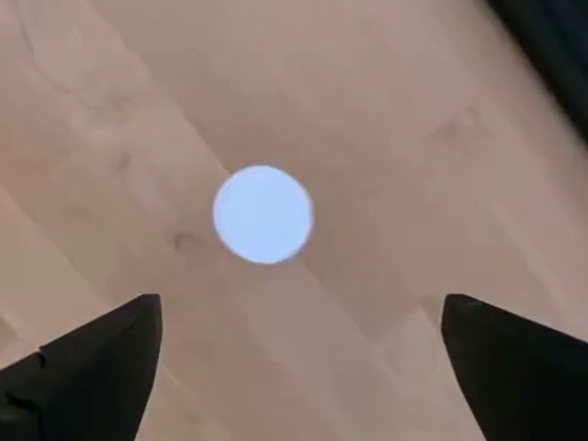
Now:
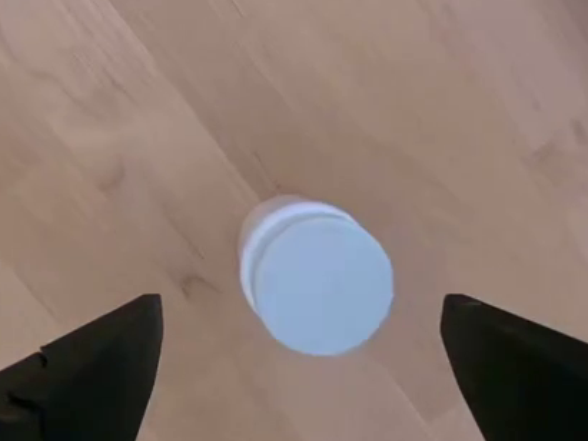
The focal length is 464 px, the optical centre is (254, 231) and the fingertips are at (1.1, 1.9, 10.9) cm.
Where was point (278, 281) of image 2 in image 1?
[235, 213]
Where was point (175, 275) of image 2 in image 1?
[169, 235]
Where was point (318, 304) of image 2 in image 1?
[263, 229]
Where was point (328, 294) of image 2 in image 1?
[269, 223]
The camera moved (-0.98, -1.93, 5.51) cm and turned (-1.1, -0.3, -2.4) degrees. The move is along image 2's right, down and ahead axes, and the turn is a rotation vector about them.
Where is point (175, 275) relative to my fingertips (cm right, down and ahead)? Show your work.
Match in image 1: (169, 235)
Lens distortion: small
With the camera's turn undone = (169, 235) rotated by (1.1, 0.3, 2.4) degrees = (172, 223)
Parallax in y = 223 - 275 = -52 px
Pixels from centre = 223 - 231 = -8 px
Depth = (focal length · move down - pixels from centre · move ahead) / parallax = (464 · (-1.93) - (-8) · 5.51) / (-52) = (-895.52 - (-44.08)) / (-52) = -851.44 / (-52) = 16.4 cm
Right of the camera = (x - centre x) · depth / focal length = (175 - 254) · 16.4 / 464 = -2.8 cm
Down from the camera = (y - centre y) · depth / focal length = (275 - 231) · 16.4 / 464 = 1.6 cm
From the fingertips = (right, down, depth) - fingertips = (-2.8, 1.6, 16.4) - (1.1, 1.9, 10.9) = (-3.9, -0.3, 5.5) cm
Between the fingers? no
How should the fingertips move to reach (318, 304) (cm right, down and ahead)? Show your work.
Match in image 1: (263, 229)
Lens distortion: small
With the camera's turn undone = (263, 229) rotated by (1.1, 0.3, 2.4) degrees = (266, 221)
Parallax in y = 221 - 304 = -83 px
Pixels from centre = 221 - 231 = -10 px
Depth = (focal length · move down - pixels from centre · move ahead) / parallax = (464 · (-1.93) - (-10) · 5.51) / (-83) = (-895.52 - (-55.1)) / (-83) = -840.42 / (-83) = 10.1 cm
Right of the camera = (x - centre x) · depth / focal length = (318 - 254) · 10.1 / 464 = 1.4 cm
Down from the camera = (y - centre y) · depth / focal length = (304 - 231) · 10.1 / 464 = 1.6 cm
From the fingertips = (right, down, depth) - fingertips = (1.4, 1.6, 10.1) - (1.1, 1.9, 10.9) = (0.3, -0.3, -0.8) cm
Between the fingers? yes
